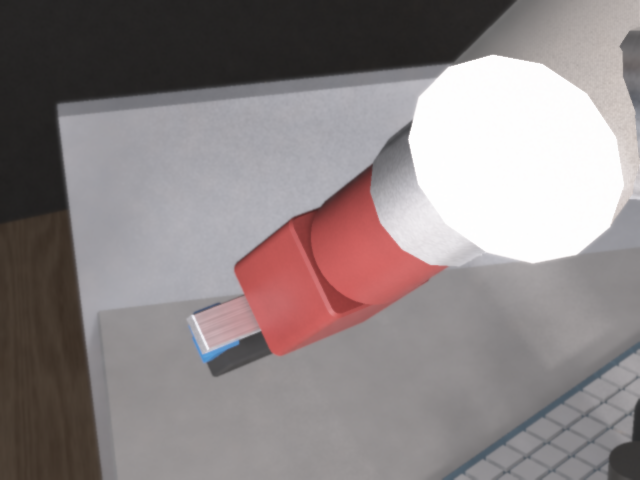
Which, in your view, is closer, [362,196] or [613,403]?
[362,196]

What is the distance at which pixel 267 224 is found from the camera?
47.54 inches

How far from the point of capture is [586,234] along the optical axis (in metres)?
0.46

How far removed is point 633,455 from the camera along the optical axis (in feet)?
2.60

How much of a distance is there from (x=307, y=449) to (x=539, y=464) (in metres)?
0.15

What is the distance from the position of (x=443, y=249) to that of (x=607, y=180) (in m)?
0.09

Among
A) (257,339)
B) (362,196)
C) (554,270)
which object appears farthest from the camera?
(554,270)

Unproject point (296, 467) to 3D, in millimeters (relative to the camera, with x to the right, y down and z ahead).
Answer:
(-15, 140, 1059)

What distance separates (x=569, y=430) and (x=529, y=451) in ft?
0.12

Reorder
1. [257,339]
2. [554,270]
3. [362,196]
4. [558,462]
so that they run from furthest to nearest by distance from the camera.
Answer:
[554,270], [558,462], [257,339], [362,196]

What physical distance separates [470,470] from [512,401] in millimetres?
99

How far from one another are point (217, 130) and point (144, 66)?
1943 mm

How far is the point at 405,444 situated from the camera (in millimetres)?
1076

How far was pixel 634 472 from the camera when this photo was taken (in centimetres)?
78.2

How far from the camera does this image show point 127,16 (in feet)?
9.90

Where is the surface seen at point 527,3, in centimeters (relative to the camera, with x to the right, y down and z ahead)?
(5.9, -6.7, 48.4)

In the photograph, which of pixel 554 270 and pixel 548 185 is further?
pixel 554 270

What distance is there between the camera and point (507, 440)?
41.46 inches

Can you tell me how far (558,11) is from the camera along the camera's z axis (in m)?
0.47

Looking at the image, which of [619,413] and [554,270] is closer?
[619,413]

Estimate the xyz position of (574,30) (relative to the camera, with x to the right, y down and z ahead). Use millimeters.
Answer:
(68, -56, 460)

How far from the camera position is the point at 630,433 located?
1.05 m

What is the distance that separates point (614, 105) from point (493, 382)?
2.279ft
